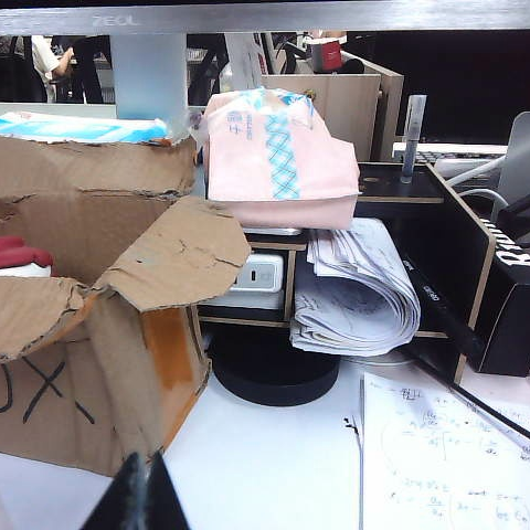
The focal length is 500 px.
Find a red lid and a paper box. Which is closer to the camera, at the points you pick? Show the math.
Red lid: at (7, 251), depth ≈ 30.9 cm
Paper box: at (81, 372), depth ≈ 28.0 cm
Comparison: 28.0 < 30.9
Closer: paper box
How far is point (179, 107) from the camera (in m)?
0.487
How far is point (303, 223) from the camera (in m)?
0.351
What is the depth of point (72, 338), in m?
0.266
